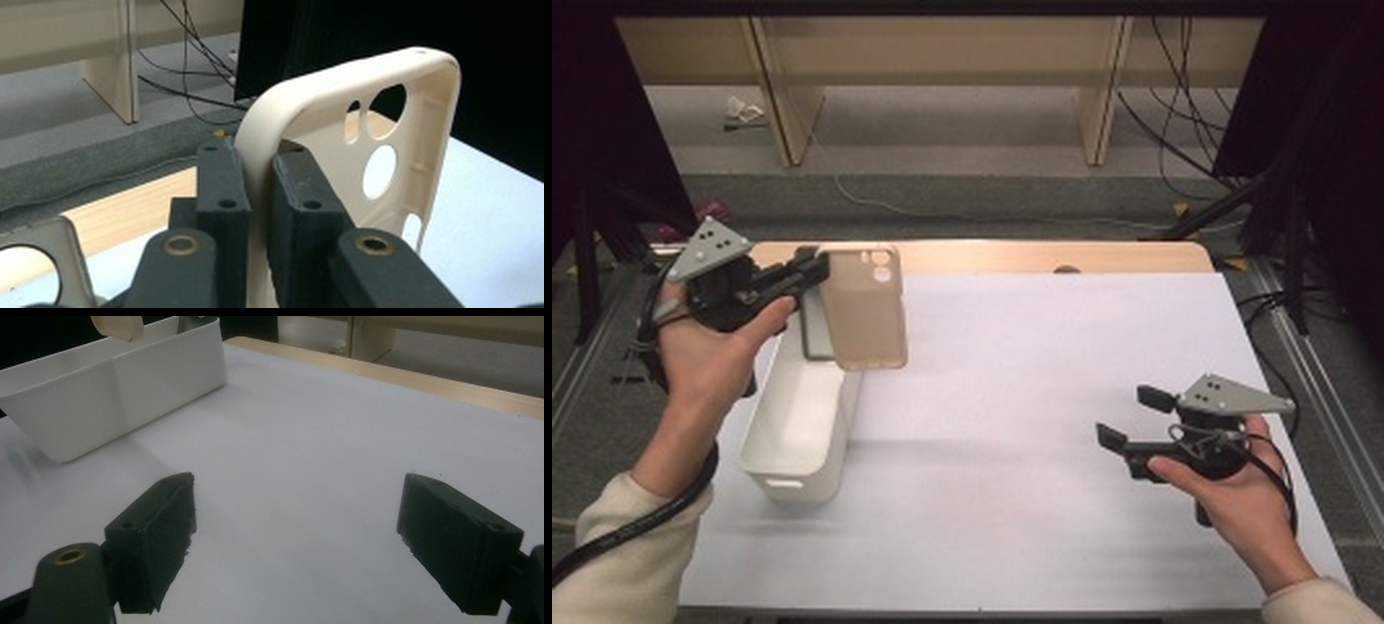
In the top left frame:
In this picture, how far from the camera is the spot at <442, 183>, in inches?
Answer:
23.0 inches or so.
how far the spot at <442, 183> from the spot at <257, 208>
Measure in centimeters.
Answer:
About 52.3 centimeters.
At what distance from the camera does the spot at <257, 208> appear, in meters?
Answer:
Maybe 0.106 meters.
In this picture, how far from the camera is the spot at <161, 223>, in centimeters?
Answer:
About 49.1 centimeters.
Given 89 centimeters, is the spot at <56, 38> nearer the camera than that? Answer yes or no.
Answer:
no
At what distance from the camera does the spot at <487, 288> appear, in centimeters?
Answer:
The camera is 45.0 centimeters from the spot at <487, 288>.
